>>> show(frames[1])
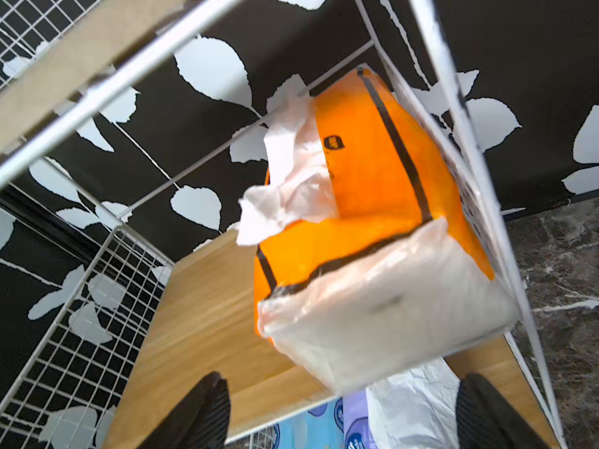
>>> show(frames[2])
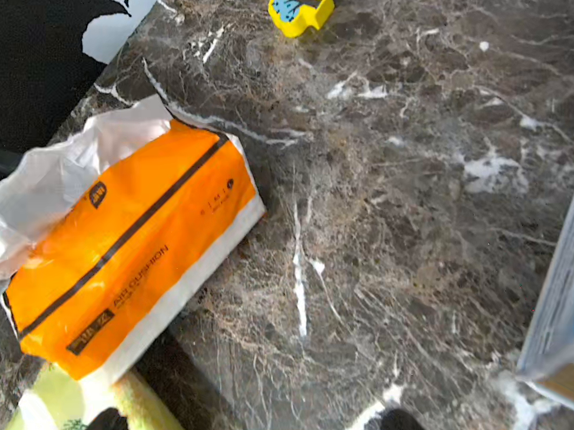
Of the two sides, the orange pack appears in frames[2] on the left.
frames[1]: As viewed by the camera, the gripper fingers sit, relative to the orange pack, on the left.
